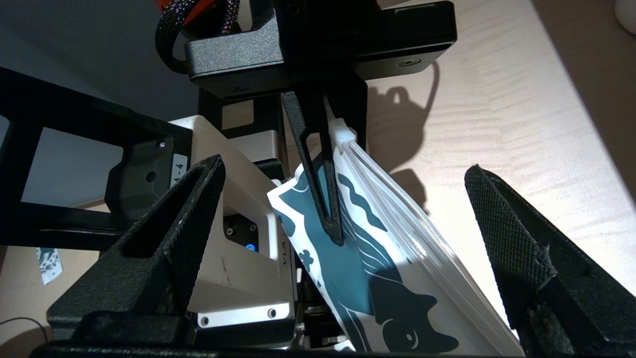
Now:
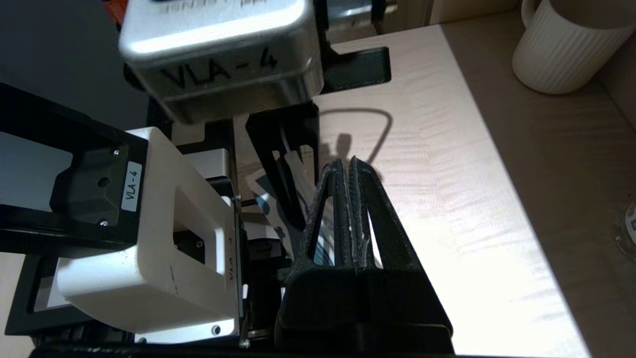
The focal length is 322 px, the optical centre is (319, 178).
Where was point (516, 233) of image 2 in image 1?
[616, 223]
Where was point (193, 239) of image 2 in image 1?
[246, 223]
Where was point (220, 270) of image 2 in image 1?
[273, 256]
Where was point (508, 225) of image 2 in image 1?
[605, 212]
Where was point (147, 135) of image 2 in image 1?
[191, 124]
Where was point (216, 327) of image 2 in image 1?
[272, 310]
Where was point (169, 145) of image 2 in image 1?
[214, 132]
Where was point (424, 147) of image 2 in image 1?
[495, 121]
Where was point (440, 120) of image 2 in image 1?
[516, 88]
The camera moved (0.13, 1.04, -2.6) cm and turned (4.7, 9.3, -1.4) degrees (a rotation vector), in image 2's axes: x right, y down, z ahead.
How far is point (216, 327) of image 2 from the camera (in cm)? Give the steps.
Match in image 1: (272, 310)
Lens distortion: small
Corrected for the turn = (272, 310) rotated by (-4.7, -9.3, 1.4) degrees = (210, 346)
Disparity in y = 346 - 327 = 19 px
Pixels from centre = 346 - 178 = 168 px
Depth = (focal length * move down - pixels from centre * move ahead) / disparity = (322 * 1.04 - 168 * (-2.6)) / 19 = (334.88 - (-436.8)) / 19 = 771.68 / 19 = 40.6 cm
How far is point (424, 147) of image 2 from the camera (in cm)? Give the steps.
Match in image 1: (495, 121)
Lens distortion: small
Corrected for the turn = (495, 121) rotated by (-4.7, -9.3, 1.4) degrees = (432, 154)
Disparity in x = 432 - 424 = 8 px, too small to triangulate
Depth ~ 37.8 cm
